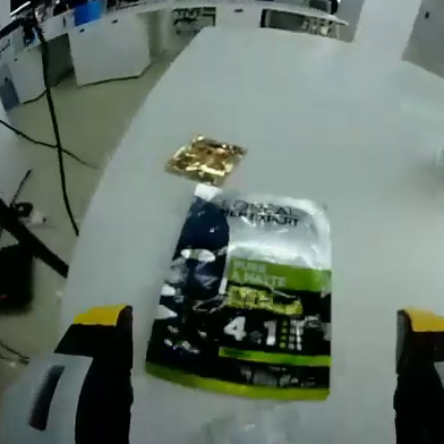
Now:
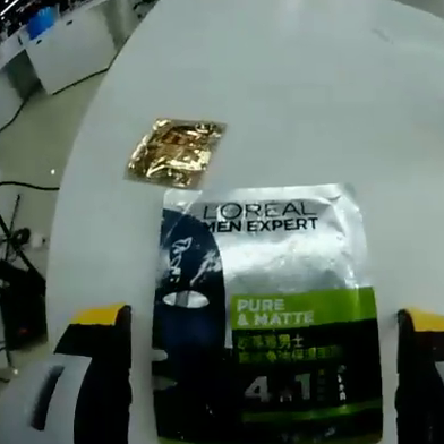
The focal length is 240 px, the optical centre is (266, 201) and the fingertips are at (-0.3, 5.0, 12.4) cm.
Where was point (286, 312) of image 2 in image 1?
[266, 275]
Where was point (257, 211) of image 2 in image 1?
[259, 208]
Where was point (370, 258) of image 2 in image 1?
[333, 255]
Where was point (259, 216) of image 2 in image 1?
[260, 212]
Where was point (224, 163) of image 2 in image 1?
[242, 175]
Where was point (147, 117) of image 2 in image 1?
[186, 131]
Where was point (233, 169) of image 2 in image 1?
[248, 179]
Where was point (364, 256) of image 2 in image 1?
[328, 252]
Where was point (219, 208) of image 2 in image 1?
[232, 202]
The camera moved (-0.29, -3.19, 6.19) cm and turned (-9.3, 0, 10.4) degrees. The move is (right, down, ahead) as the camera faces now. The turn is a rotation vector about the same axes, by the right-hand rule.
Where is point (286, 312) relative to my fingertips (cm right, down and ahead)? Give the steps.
Match in image 1: (266, 275)
Lens distortion: large, but it mostly cancels out here
With the camera's turn undone = (266, 275) rotated by (9.3, 0, -10.4) degrees = (275, 233)
Shift in y = 233 - 312 = -79 px
Pixels from centre = 233 - 201 = 32 px
Depth = (focal length * move down - pixels from centre * move ahead) / shift = (240 * (-3.19) - 32 * 6.19) / (-79) = (-765.6 - 198.08) / (-79) = -963.68 / (-79) = 12.2 cm
Right of the camera: about 1.1 cm
Down from the camera: about 6.1 cm
Offset = (right, down, depth) - fingertips = (1.1, 6.1, 12.2) - (-0.3, 5.0, 12.4) = (1.4, 1.1, -0.2) cm
If I closed now, would that point be between the fingertips? maybe
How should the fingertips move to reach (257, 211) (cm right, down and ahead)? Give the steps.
Match in image 1: (259, 208)
Lens distortion: small
With the camera's turn undone = (259, 208) rotated by (9.3, 0, -10.4) degrees = (257, 170)
Shift in y = 170 - 211 = -41 px
Pixels from centre = 170 - 201 = -31 px
Depth = (focal length * move down - pixels from centre * move ahead) / shift = (240 * (-3.19) - (-31) * 6.19) / (-41) = (-765.6 - (-191.89)) / (-41) = -573.71 / (-41) = 14.0 cm
Right of the camera = (x - centre x) * depth / focal length = (257 - 266) * 14.0 / 240 = -0.5 cm
Down from the camera = (y - centre y) * depth / focal length = (211 - 201) * 14.0 / 240 = 0.6 cm
Offset = (right, down, depth) - fingertips = (-0.5, 0.6, 14.0) - (-0.3, 5.0, 12.4) = (-0.2, -4.4, 1.6) cm
If I closed now, would that point be between the fingertips? no
